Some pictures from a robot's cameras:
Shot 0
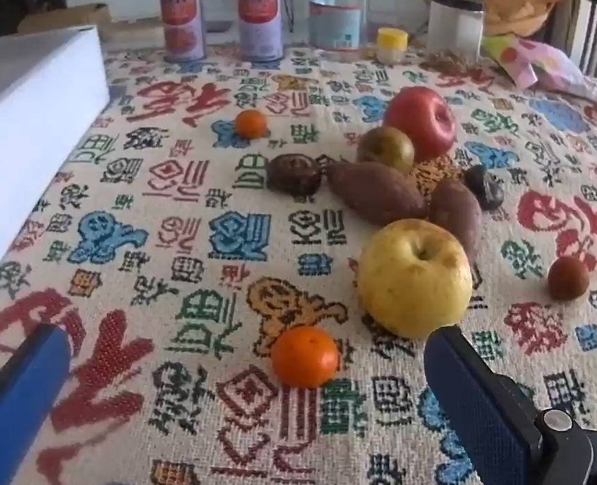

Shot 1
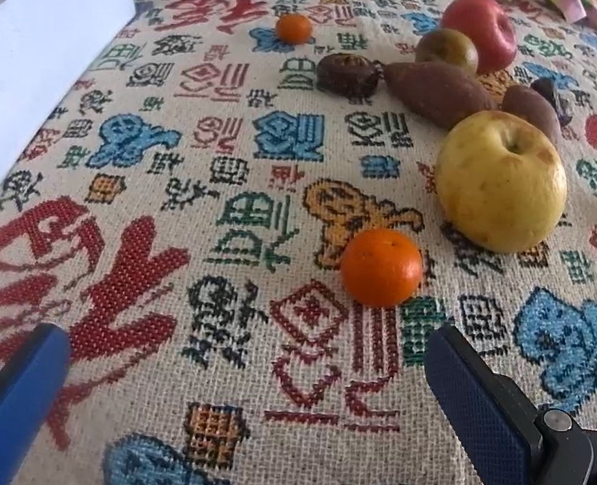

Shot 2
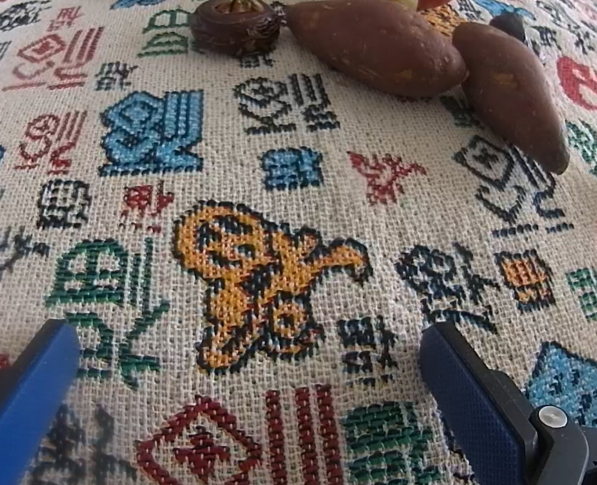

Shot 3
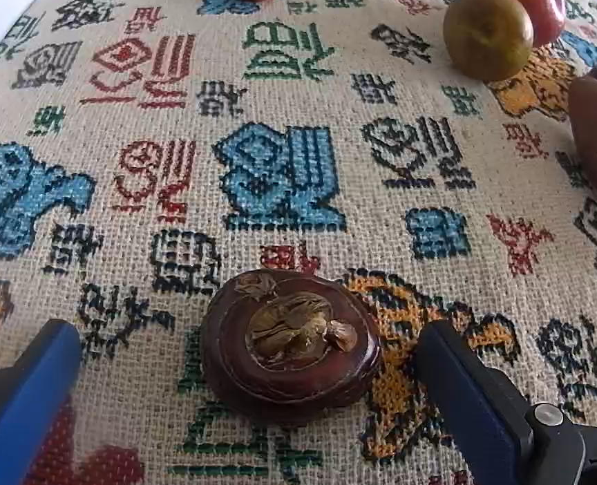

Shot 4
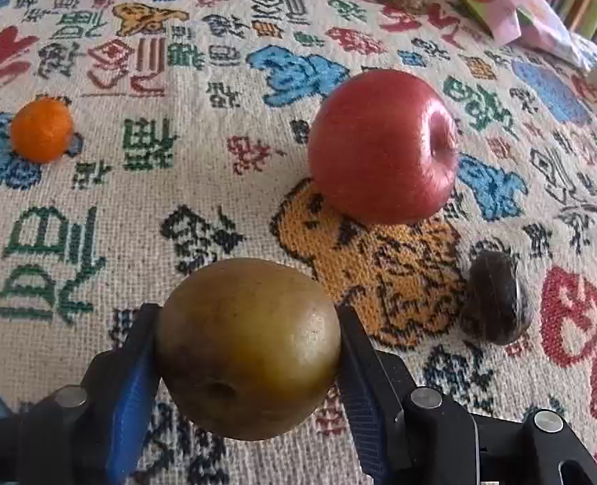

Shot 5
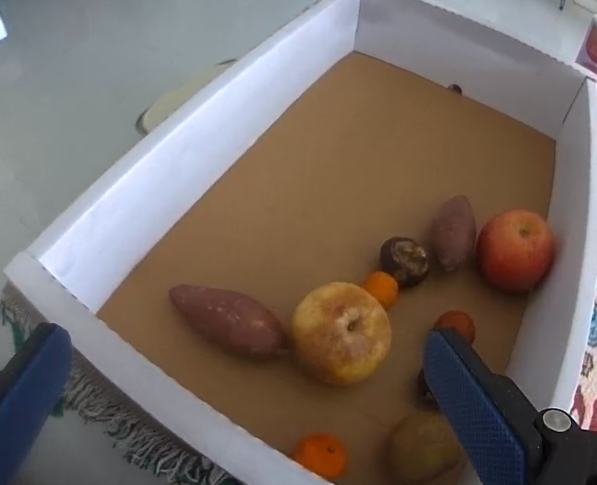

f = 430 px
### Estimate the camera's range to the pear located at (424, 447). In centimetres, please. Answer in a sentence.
The distance from the camera to the pear located at (424, 447) is 23.1 centimeters.

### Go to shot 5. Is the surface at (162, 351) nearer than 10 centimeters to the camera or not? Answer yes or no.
No.

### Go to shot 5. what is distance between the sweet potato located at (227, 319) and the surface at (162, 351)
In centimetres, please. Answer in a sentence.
The estimated distance from the surface at (162, 351) to the sweet potato located at (227, 319) is 6.2 centimeters.

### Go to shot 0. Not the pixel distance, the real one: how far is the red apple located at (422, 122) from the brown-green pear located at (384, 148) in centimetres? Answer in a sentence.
As the crow flies, the red apple located at (422, 122) to the brown-green pear located at (384, 148) is 4.8 centimeters.

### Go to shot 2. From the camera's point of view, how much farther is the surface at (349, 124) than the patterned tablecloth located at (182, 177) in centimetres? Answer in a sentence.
The surface at (349, 124) is farther from the camera than the patterned tablecloth located at (182, 177) by 2.3 centimeters.

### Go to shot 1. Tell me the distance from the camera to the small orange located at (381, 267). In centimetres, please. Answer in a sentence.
The range from the camera to the small orange located at (381, 267) is 16.1 centimeters.

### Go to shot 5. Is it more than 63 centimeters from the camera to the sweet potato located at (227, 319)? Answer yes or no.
No.

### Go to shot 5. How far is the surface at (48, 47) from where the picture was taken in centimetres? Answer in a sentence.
The surface at (48, 47) appears at a camera distance of 144.6 centimeters.

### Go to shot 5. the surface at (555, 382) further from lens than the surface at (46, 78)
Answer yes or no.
No.

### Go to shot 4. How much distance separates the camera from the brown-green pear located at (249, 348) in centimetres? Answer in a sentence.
The brown-green pear located at (249, 348) is at a depth of 8.7 centimeters.

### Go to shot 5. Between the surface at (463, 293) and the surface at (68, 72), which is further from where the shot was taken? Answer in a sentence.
From the camera's viewpoint, the farther of the surface at (68, 72) and the surface at (463, 293) is the surface at (68, 72).

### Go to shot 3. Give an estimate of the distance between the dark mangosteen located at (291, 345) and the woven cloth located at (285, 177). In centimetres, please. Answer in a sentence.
In the real scene, the dark mangosteen located at (291, 345) and the woven cloth located at (285, 177) are separated by 7.1 centimeters, point to point.

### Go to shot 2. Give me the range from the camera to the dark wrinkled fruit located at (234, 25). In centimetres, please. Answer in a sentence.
From the lens, the dark wrinkled fruit located at (234, 25) is about 17.4 centimeters away.

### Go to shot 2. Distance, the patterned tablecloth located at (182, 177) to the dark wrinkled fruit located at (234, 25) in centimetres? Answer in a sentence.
The actual distance between the patterned tablecloth located at (182, 177) and the dark wrinkled fruit located at (234, 25) is close to 8.2 centimeters.

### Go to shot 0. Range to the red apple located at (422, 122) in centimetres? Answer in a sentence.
The camera depth at the red apple located at (422, 122) is 33.8 centimeters.

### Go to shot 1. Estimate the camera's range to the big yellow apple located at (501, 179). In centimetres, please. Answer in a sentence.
The depth of the big yellow apple located at (501, 179) is 16.4 centimeters.

